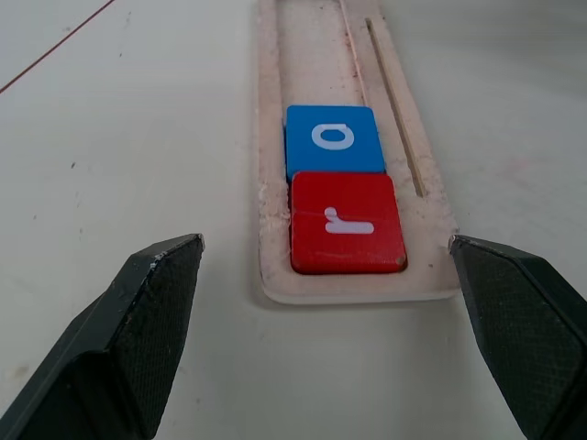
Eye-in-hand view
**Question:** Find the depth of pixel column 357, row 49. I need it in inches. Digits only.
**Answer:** 6.3

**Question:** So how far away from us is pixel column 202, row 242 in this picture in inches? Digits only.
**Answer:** 4.1

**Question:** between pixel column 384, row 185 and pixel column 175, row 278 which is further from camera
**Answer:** pixel column 384, row 185

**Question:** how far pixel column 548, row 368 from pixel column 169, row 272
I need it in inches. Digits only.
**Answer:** 3.0

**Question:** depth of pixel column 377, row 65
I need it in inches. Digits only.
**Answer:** 6.1

